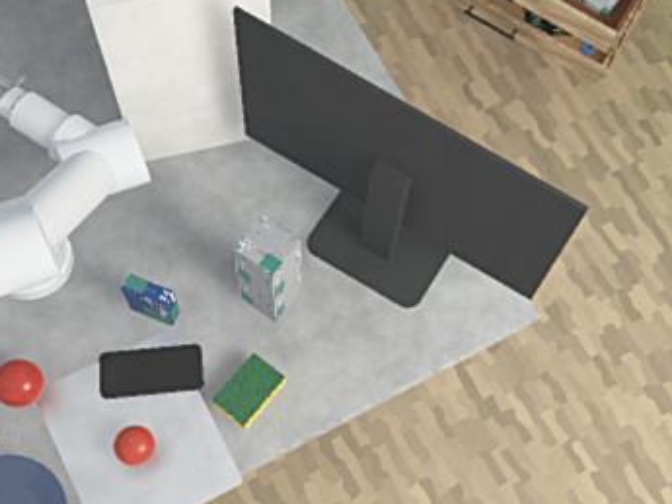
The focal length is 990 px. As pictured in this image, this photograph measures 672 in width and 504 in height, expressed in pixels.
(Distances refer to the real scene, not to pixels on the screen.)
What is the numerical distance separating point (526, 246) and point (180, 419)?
60.4 cm

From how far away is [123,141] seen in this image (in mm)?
1550

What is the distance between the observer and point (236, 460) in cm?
154.9

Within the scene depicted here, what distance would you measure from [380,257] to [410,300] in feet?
0.295

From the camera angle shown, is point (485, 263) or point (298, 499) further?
point (298, 499)

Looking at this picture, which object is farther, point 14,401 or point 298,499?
point 298,499

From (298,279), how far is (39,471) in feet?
1.579

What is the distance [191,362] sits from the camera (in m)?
1.599

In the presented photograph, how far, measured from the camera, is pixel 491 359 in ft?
7.963

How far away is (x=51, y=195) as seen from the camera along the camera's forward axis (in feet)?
4.738

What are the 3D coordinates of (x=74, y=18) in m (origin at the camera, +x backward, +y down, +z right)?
(-1.851, -0.414, -0.460)

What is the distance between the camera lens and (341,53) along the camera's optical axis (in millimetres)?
1848

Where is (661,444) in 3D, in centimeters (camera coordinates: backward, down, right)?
(-235.5, 47.3, 79.8)

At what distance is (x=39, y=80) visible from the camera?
1798 millimetres

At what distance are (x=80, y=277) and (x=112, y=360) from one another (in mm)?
156

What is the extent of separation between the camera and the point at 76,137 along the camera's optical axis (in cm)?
155.7
